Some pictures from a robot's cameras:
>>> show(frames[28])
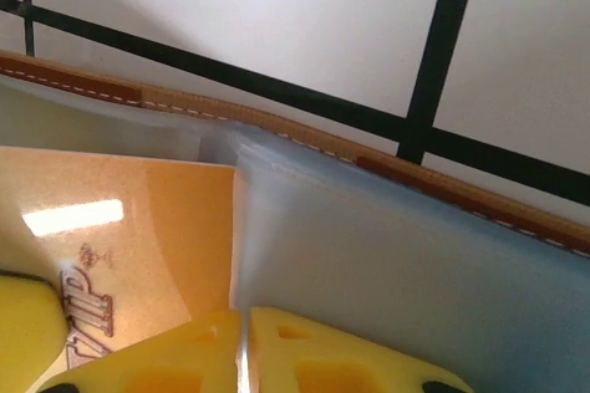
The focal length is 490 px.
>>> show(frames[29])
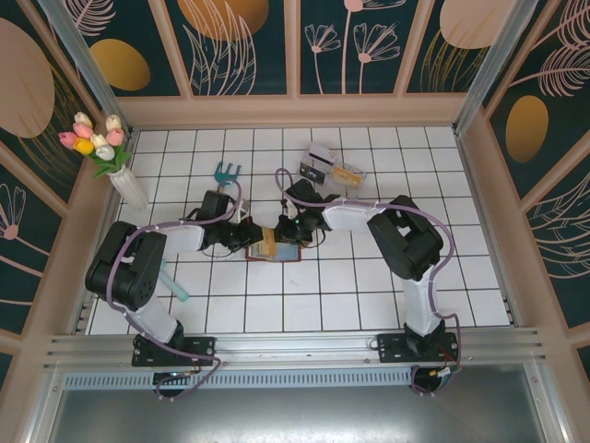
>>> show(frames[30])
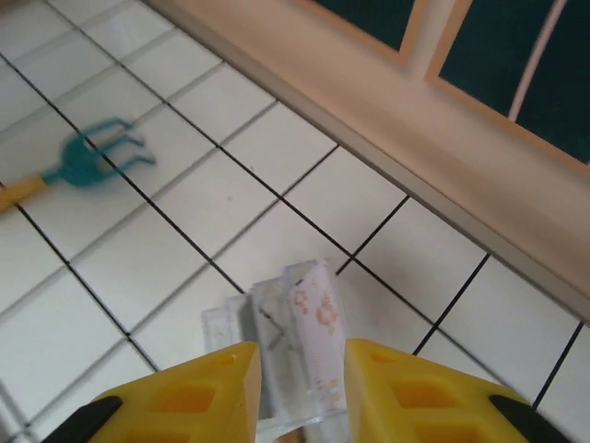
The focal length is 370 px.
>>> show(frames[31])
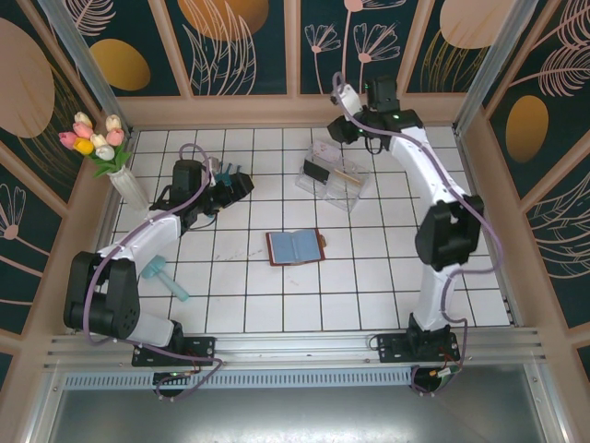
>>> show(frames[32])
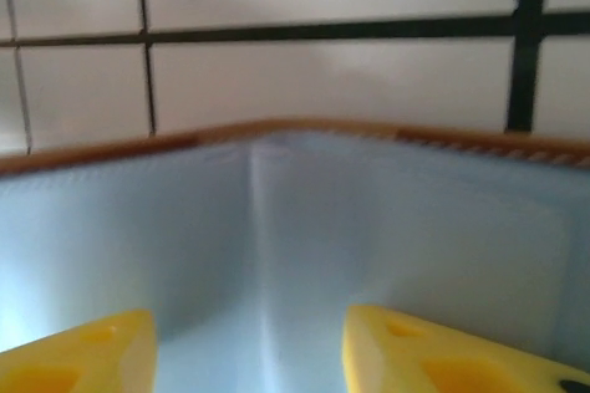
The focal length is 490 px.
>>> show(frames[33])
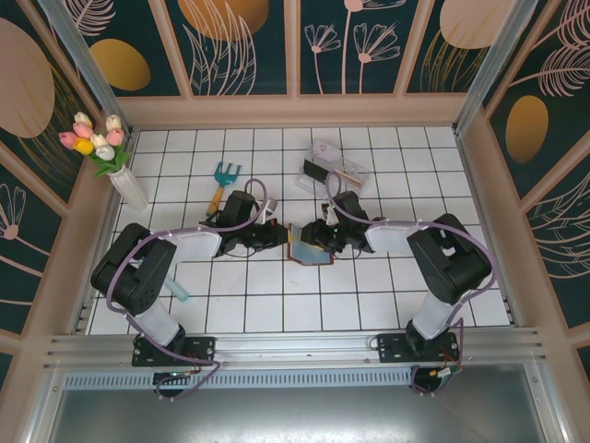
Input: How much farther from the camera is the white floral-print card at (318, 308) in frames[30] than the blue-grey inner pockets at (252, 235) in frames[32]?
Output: 132 millimetres.
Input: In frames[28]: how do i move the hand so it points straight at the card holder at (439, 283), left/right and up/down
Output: 26 millimetres right and 25 millimetres up.
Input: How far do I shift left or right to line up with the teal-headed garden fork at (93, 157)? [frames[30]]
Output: 220 millimetres left.
